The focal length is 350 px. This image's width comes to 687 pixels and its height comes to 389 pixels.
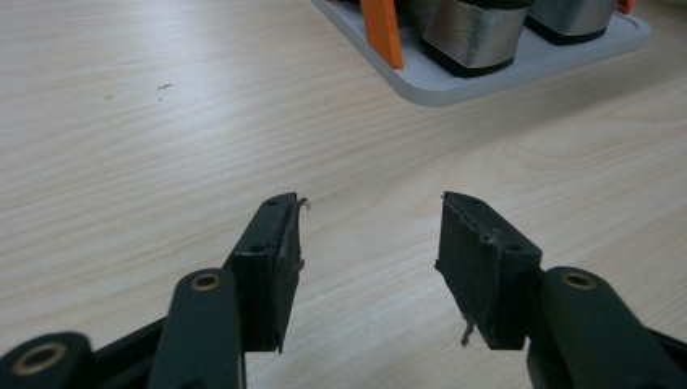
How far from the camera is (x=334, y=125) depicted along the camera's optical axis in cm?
21.1

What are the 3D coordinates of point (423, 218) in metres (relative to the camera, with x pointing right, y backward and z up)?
(0.039, -0.173, -0.011)

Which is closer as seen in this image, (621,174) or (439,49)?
(621,174)

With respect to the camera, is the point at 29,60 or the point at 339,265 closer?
the point at 339,265

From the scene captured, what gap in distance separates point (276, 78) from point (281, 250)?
187 mm

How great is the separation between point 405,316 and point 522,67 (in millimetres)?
200

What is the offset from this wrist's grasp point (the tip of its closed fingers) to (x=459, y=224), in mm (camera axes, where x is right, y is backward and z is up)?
(19, 26, 0)

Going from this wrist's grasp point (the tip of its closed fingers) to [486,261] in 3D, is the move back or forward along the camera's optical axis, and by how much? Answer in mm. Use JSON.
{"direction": "back", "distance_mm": 39}

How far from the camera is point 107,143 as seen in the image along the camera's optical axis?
0.191 m

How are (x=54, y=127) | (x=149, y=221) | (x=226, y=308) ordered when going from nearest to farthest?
(x=226, y=308) → (x=149, y=221) → (x=54, y=127)

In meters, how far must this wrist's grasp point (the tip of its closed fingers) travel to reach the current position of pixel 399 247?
0.053

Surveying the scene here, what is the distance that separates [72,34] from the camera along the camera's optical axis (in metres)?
0.259

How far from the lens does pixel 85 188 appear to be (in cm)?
17.1

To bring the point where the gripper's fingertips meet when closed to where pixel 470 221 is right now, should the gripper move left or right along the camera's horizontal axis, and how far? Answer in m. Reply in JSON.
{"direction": "right", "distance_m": 0.021}

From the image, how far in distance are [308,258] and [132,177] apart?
0.102 meters

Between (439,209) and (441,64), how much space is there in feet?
0.382

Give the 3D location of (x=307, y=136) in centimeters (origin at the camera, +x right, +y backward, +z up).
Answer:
(-2.1, -20.4, 3.3)

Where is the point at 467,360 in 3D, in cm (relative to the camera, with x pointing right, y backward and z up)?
(4.7, -13.2, -6.3)

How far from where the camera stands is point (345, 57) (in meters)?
0.261

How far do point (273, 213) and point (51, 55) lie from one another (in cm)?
25.8

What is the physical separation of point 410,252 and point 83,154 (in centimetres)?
17.6

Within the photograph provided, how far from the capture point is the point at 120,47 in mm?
252

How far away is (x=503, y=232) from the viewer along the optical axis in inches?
3.03

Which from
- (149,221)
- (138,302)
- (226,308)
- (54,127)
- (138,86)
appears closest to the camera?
(226,308)

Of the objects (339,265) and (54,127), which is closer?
(339,265)

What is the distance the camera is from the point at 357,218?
17.0cm

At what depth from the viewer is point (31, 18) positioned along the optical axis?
0.271 meters
